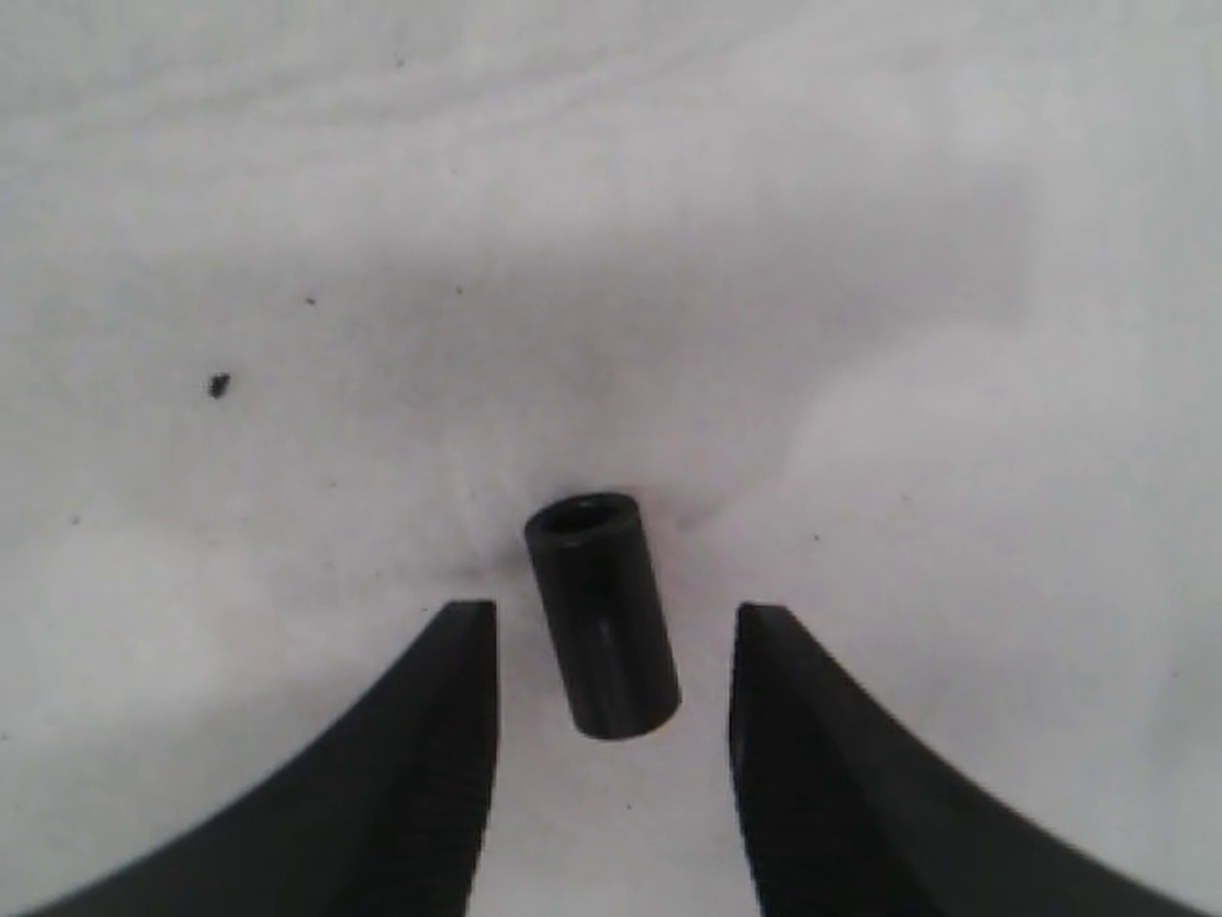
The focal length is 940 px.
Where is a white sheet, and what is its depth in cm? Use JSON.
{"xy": [917, 251], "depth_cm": 15.9}
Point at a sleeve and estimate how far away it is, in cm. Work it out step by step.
Position in the image: (606, 616)
Edge pixels: (575, 495), (635, 736)
Size in pixels = sqrt((635 - 575)^2 + (736 - 495)^2) = 248 px
Actual size: about 3.9 cm
Depth = focal length * actual size / size in pixels = 940 * 3.9 / 248 = 14.8 cm
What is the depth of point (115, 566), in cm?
12.7
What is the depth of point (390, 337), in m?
0.13
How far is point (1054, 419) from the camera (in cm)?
17.8
